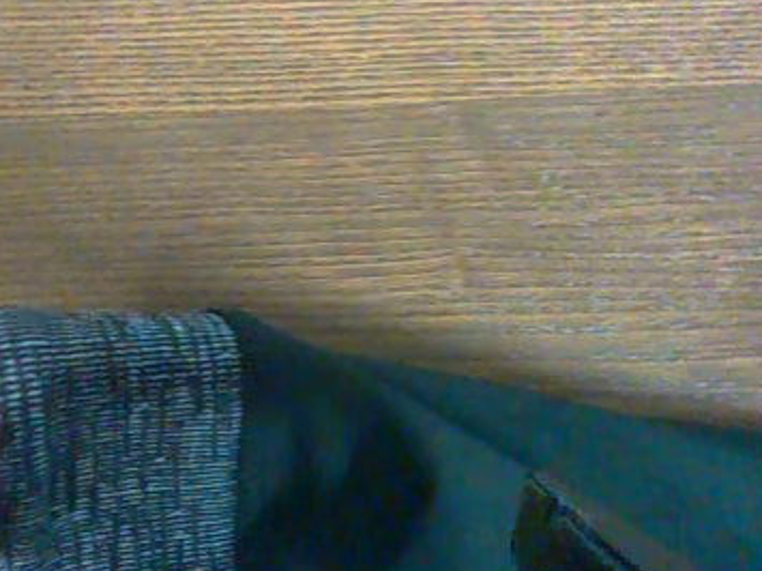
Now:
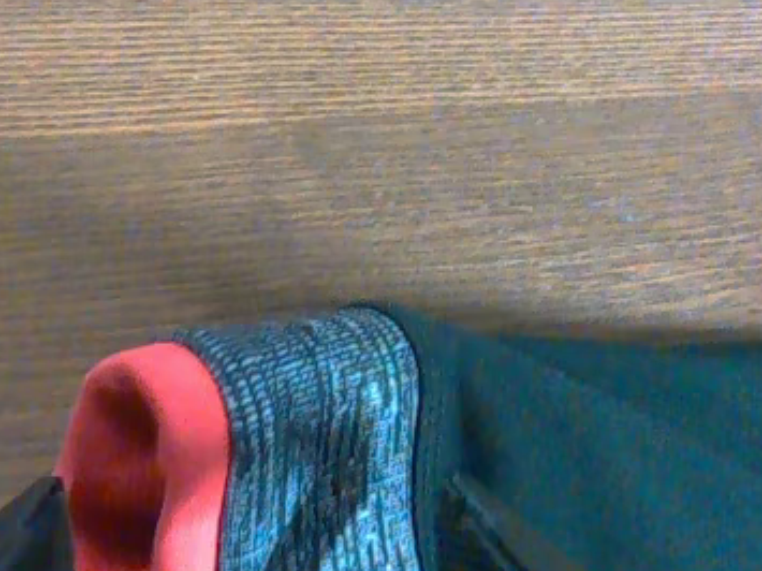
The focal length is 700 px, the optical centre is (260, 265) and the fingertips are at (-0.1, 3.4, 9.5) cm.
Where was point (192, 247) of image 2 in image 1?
[353, 221]
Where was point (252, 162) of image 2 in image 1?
[416, 140]
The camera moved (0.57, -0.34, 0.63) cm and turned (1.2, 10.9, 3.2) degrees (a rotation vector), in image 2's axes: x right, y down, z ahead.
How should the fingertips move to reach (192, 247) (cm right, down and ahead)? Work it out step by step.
In image 1: (353, 221)
Lens distortion: small
Corrected for the turn = (353, 221) rotated by (-1.2, -10.9, -3.2) degrees = (217, 235)
Parallax in x = 217 - 192 = 25 px
Pixels from centre = 217 - 260 = -43 px
Depth = (focal length * move right - pixels from centre * move ahead) / parallax = (700 * 0.57 - (-43) * 0.63) / 25 = (399 - (-27.09)) / 25 = 426.09 / 25 = 17.0 cm
Right of the camera = (x - centre x) * depth / focal length = (192 - 260) * 17.0 / 700 = -1.7 cm
Down from the camera = (y - centre y) * depth / focal length = (247 - 265) * 17.0 / 700 = -0.4 cm
Offset = (right, down, depth) - fingertips = (-1.7, -0.4, 17.0) - (-0.1, 3.4, 9.5) = (-1.6, -3.8, 7.5) cm
Between the fingers? no
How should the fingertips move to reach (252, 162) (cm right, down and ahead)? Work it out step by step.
In image 1: (416, 140)
Lens distortion: small
Corrected for the turn = (416, 140) rotated by (-1.2, -10.9, -3.2) degrees = (274, 153)
Parallax in x = 274 - 252 = 22 px
Pixels from centre = 274 - 260 = 14 px
Depth = (focal length * move right - pixels from centre * move ahead) / parallax = (700 * 0.57 - 14 * 0.63) / 22 = (399 - 8.82) / 22 = 390.18 / 22 = 17.7 cm
Right of the camera = (x - centre x) * depth / focal length = (252 - 260) * 17.7 / 700 = -0.2 cm
Down from the camera = (y - centre y) * depth / focal length = (162 - 265) * 17.7 / 700 = -2.6 cm
Offset = (right, down, depth) - fingertips = (-0.2, -2.6, 17.7) - (-0.1, 3.4, 9.5) = (-0.1, -6.0, 8.2) cm
Between the fingers? no
